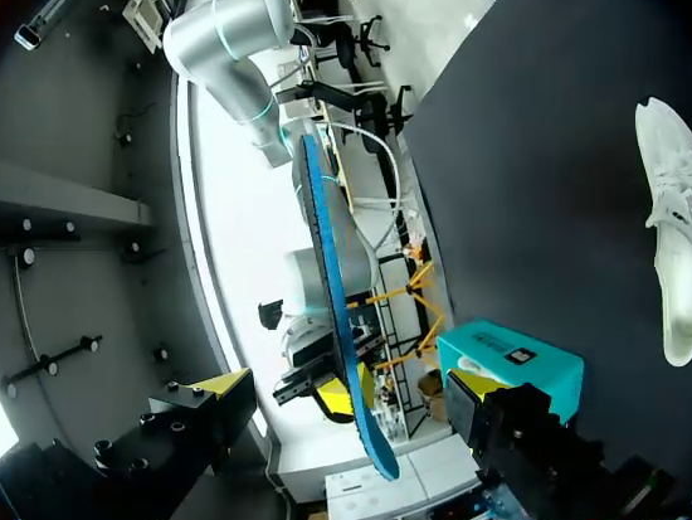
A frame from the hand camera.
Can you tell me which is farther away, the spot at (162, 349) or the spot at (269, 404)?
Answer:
the spot at (269, 404)
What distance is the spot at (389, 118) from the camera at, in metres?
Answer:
2.26 meters
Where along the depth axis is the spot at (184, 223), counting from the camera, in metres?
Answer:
2.65 meters
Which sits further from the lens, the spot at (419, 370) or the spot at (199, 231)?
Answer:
the spot at (419, 370)
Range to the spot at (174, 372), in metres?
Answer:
2.52 meters
